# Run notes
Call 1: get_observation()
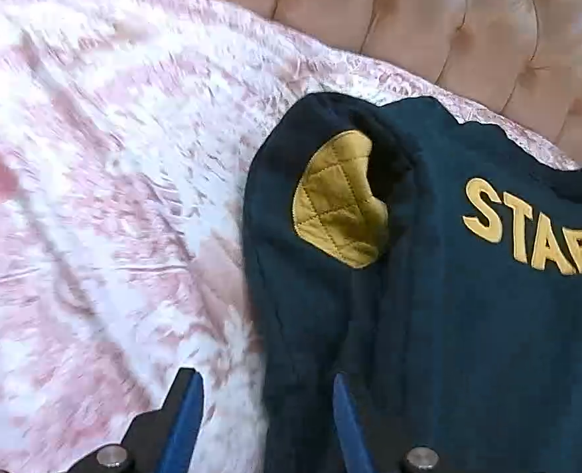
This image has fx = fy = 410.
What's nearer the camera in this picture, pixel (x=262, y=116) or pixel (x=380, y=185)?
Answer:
pixel (x=380, y=185)
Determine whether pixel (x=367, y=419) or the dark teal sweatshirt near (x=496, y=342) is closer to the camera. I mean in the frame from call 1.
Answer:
pixel (x=367, y=419)
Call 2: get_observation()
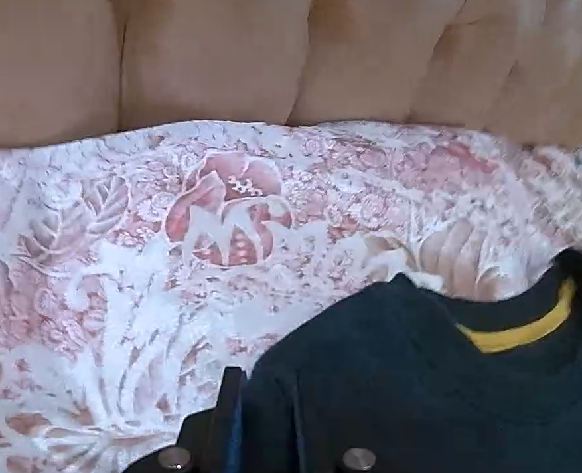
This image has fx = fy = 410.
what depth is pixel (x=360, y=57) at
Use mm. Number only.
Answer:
305
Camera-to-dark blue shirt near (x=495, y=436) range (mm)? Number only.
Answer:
145
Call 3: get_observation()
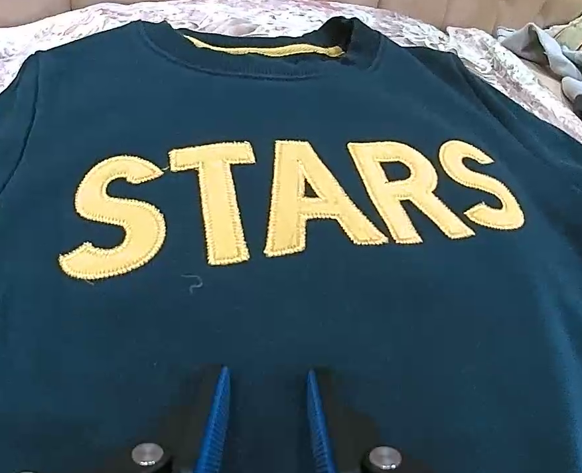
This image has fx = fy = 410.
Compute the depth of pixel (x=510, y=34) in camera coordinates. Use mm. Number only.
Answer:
510
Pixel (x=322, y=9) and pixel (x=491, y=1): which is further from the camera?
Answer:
pixel (x=491, y=1)
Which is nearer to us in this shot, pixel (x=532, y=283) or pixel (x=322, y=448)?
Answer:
pixel (x=322, y=448)
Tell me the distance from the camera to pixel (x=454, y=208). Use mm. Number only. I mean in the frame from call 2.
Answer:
258
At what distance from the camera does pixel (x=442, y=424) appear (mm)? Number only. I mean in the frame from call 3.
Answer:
105
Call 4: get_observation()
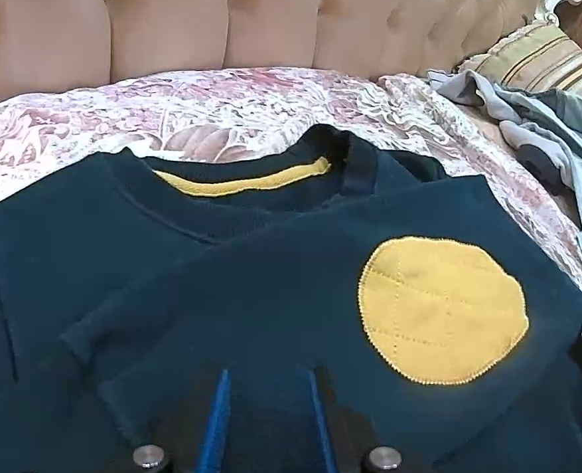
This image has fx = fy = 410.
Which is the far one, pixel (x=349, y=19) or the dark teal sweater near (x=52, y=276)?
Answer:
pixel (x=349, y=19)
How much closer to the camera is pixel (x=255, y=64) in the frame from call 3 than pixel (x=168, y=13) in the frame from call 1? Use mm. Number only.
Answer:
132
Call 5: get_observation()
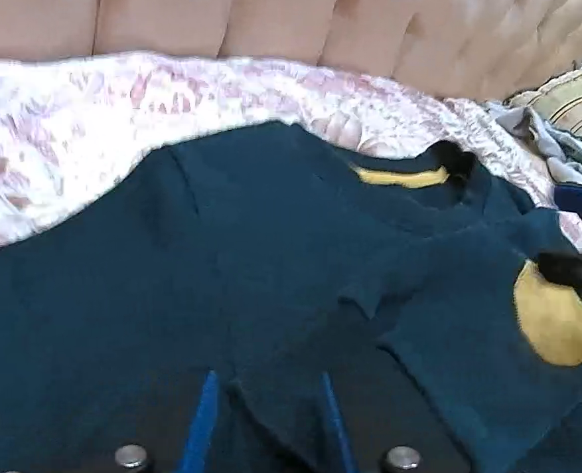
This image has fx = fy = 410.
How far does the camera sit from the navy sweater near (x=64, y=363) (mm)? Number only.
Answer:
112
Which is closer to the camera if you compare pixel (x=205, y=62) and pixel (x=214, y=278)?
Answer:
pixel (x=214, y=278)
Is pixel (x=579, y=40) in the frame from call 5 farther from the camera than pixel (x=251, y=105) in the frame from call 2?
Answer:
yep
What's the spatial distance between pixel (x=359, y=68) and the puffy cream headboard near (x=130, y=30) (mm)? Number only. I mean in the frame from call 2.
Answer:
182
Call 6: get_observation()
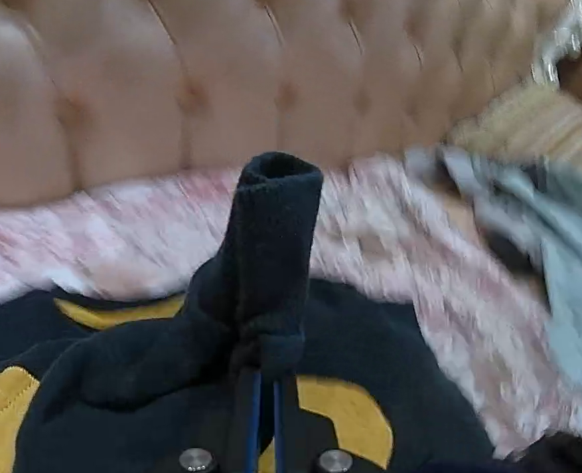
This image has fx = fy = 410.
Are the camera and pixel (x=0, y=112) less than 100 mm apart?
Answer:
nope
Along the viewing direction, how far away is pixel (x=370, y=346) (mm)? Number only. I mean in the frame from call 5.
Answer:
149
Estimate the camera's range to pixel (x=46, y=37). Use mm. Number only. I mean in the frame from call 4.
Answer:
278
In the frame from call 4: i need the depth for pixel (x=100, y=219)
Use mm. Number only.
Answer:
173
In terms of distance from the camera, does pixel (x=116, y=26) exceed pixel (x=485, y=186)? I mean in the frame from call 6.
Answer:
nope
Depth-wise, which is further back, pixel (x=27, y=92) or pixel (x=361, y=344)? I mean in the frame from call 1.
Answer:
pixel (x=27, y=92)
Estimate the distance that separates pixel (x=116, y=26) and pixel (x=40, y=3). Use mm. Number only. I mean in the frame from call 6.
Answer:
81
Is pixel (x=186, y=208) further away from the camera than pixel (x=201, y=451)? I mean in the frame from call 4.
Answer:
yep
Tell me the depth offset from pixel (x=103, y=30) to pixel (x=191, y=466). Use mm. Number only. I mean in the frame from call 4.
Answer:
-241
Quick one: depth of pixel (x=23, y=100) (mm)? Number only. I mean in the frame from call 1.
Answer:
214
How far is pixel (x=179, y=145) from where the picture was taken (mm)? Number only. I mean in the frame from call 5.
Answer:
186
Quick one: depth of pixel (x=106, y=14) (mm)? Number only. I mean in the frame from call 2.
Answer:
194
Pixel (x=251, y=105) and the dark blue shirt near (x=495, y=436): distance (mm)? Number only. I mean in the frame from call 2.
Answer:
260
